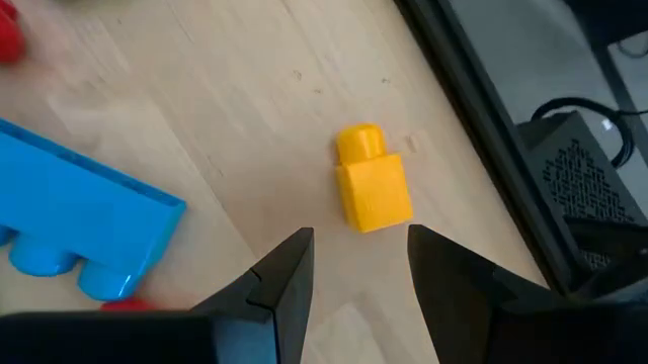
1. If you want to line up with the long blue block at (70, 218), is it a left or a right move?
Left, as far as I can tell.
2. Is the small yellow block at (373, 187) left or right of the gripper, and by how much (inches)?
It comes to 0.6 in right.
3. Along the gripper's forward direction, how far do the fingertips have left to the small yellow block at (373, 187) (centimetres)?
About 7.2 cm.
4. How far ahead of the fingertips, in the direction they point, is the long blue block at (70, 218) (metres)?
0.039 m forward.
